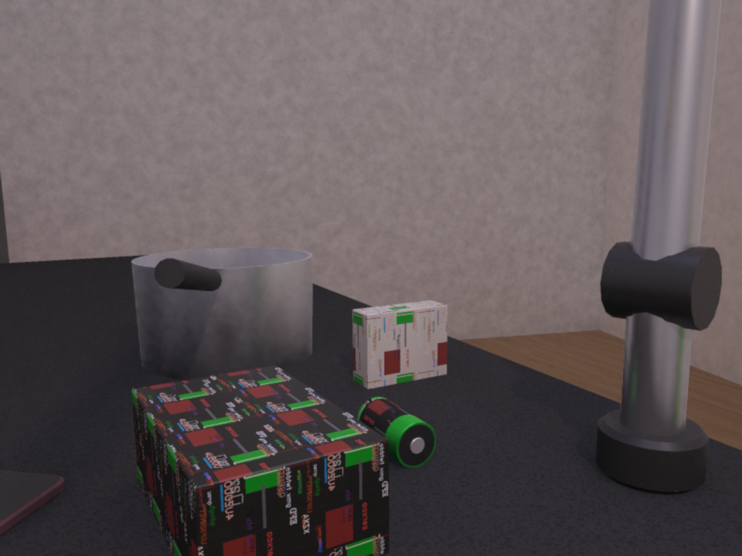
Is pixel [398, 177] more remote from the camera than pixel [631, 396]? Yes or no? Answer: Yes.
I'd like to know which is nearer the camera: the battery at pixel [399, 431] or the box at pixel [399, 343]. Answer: battery
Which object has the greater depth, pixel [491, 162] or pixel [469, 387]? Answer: pixel [491, 162]
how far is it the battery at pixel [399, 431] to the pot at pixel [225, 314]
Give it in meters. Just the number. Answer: 0.265
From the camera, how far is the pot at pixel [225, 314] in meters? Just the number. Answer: 0.627
